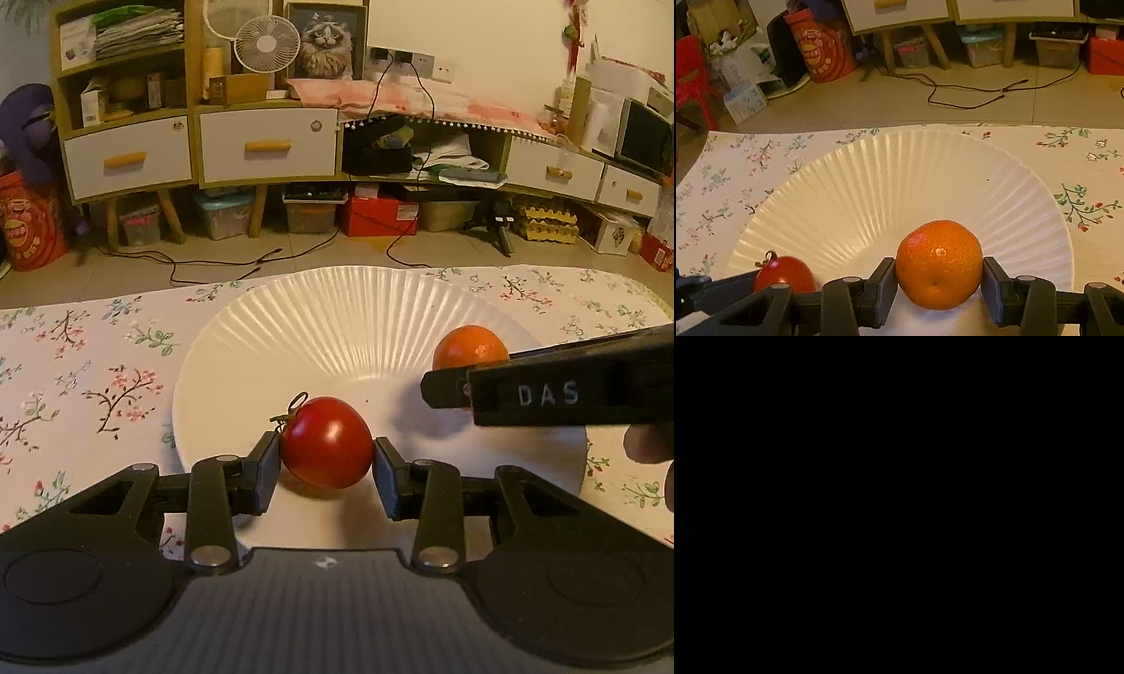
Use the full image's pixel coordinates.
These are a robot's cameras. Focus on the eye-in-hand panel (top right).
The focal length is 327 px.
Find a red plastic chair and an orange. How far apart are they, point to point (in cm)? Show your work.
Red plastic chair: pixel (685, 85), depth ≈ 115.7 cm
Orange: pixel (939, 264), depth ≈ 12.6 cm
Gap across the image ≈ 133.9 cm
Depth gap = 115.7 - 12.6 = 103.1 cm
Straight-line distance = sqrt(gap across the image^2 + depth gap^2) = sqrt(133.9^2 + 103.1^2) = 169.0 cm
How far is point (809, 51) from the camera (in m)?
1.186
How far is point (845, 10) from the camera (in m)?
0.983
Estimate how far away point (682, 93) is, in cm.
110.7
